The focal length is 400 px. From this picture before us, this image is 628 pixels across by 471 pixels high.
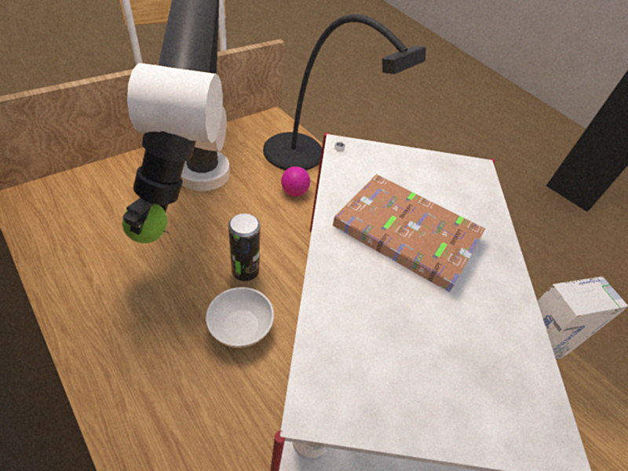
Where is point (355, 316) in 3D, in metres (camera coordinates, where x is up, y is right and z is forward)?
(-0.091, 0.047, 0.448)

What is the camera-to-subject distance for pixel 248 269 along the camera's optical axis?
0.725m

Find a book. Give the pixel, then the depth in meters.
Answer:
(410, 231), 0.522 meters

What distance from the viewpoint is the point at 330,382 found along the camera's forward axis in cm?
39.4

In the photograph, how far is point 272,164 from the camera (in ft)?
3.243

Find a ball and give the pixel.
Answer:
[295, 181]

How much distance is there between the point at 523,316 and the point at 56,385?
0.616m

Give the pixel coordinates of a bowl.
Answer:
(239, 317)

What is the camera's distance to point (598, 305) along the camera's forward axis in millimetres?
587

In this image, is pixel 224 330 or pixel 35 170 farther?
pixel 35 170

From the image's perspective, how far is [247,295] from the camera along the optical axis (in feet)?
2.325

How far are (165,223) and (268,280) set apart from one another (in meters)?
0.218

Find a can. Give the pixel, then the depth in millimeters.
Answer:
(244, 246), 676 millimeters

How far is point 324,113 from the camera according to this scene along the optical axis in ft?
8.664

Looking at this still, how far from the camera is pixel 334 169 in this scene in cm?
61.9

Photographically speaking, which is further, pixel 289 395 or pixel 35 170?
pixel 35 170

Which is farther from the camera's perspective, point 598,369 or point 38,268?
point 598,369

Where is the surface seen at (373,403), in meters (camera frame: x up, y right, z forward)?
(-0.162, 0.057, 0.385)

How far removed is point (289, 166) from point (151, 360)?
0.537 meters

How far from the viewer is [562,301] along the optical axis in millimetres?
592

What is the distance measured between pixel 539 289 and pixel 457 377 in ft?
5.500
